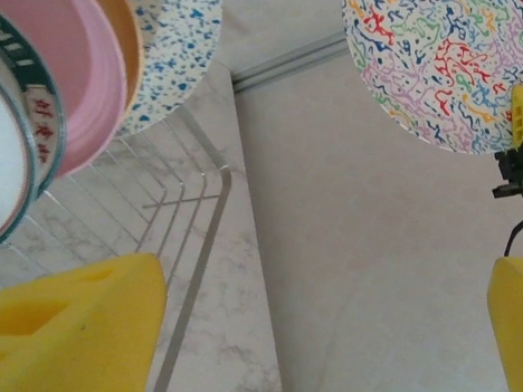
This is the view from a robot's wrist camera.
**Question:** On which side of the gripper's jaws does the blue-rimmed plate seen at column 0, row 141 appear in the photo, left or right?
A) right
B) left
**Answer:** B

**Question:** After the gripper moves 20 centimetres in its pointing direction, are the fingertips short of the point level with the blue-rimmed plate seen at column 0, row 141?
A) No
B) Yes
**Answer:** A

